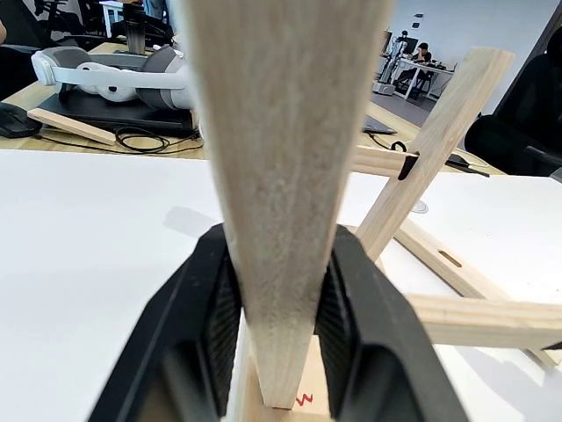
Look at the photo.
farthest of pixel [463, 301] and pixel [447, 121]: pixel [447, 121]
pixel [547, 331] or pixel [424, 169] farther away: pixel [424, 169]
spatial distance pixel [547, 331] to pixel [439, 121] (m): 0.125
pixel [439, 121] depth estimate (m): 0.172
range to pixel [268, 374] (m): 0.113
pixel [13, 377] distance from lens (m): 0.166
